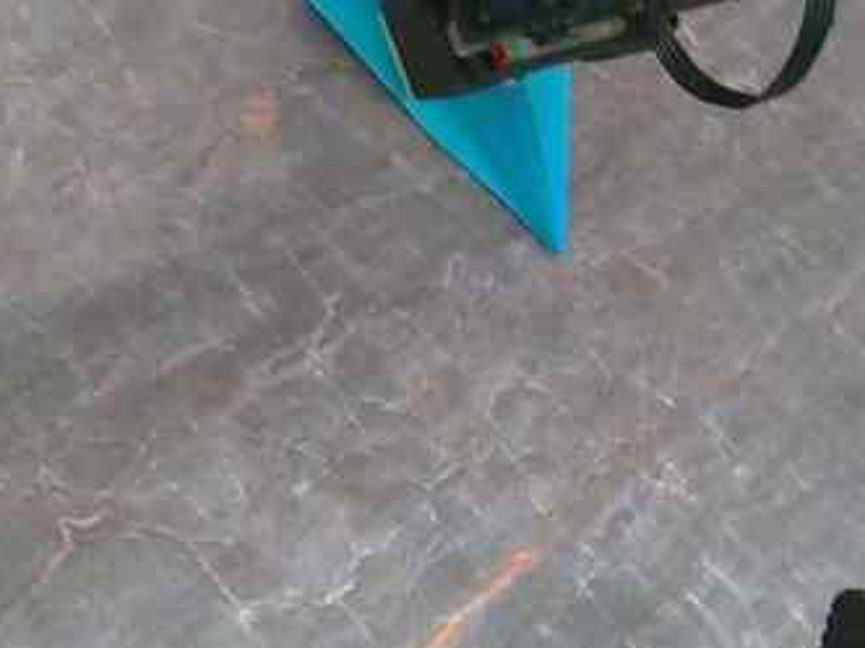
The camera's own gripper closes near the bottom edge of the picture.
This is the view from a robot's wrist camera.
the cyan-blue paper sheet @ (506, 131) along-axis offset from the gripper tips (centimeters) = 27.8
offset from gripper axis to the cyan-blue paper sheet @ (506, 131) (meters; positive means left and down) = (-0.064, 0.048)
